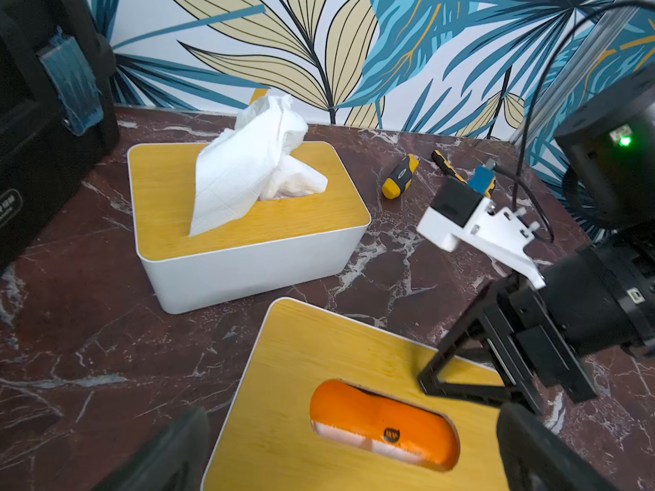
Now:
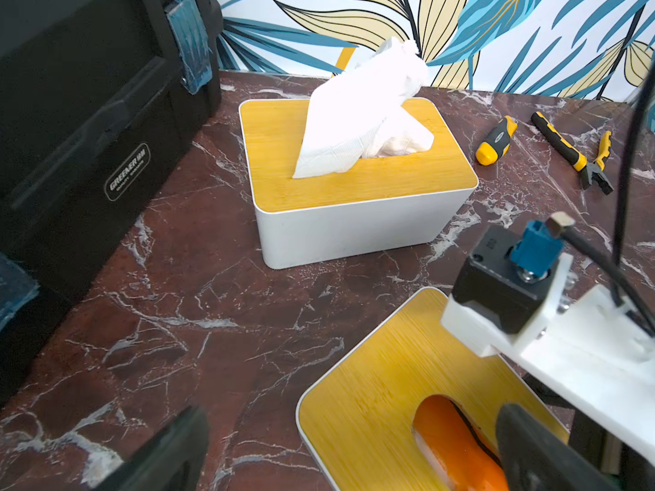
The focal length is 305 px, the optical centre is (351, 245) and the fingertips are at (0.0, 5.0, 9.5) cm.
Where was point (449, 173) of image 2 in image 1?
[344, 212]
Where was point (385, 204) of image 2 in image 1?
[282, 245]
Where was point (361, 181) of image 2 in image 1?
[257, 223]
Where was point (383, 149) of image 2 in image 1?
[281, 191]
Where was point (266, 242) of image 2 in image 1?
[159, 288]
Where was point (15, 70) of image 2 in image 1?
out of view
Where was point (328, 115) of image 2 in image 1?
[216, 164]
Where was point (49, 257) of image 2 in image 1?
out of view
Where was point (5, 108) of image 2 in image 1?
out of view
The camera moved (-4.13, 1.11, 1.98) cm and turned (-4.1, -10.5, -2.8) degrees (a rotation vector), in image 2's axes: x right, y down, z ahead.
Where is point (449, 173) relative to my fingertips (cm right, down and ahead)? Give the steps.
Same point in image 1: (344, 212)
Lens distortion: small
Without the rotation = (344, 212) rotated by (4.1, 10.5, 2.8) degrees = (403, 190)
Parallax in x = 403 - 449 = -46 px
Pixels from centre = 403 - 351 = 52 px
Depth = (focal length × move right - pixels from centre × move ahead) / parallax = (305 × (-4.13) - 52 × 1.98) / (-46) = (-1259.65 - 102.96) / (-46) = -1362.61 / (-46) = 29.6 cm
Right of the camera ≈ 9.5 cm
Down from the camera ≈ -6.5 cm
Offset = (right, down, depth) - fingertips = (9.5, -6.5, 29.6) - (0.0, 5.0, 9.5) = (9.5, -11.5, 20.1) cm
Would closing now pinch that exact spot? no
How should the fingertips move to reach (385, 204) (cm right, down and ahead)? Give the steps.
Same point in image 1: (282, 245)
Lens distortion: small
Without the rotation = (282, 245) rotated by (4.1, 10.5, 2.8) degrees = (340, 221)
Parallax in x = 340 - 385 = -45 px
Pixels from centre = 340 - 351 = -11 px
Depth = (focal length × move right - pixels from centre × move ahead) / parallax = (305 × (-4.13) - (-11) × 1.98) / (-45) = (-1259.65 - (-21.78)) / (-45) = -1237.87 / (-45) = 27.5 cm
Right of the camera ≈ 3.1 cm
Down from the camera ≈ -3.4 cm
Offset = (right, down, depth) - fingertips = (3.1, -3.4, 27.5) - (0.0, 5.0, 9.5) = (3.1, -8.4, 18.0) cm
Would closing now pinch that exact spot? no
